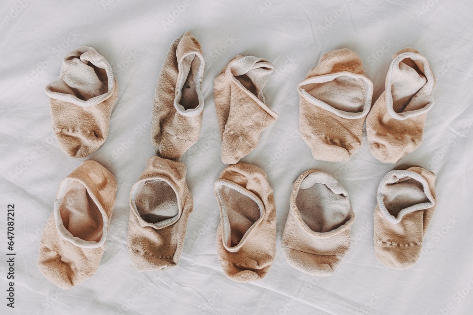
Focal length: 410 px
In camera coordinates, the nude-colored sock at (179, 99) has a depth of 55.7 centimeters.
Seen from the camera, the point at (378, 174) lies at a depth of 60.9 centimeters.
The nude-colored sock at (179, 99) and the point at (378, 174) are 31.3 centimeters apart.
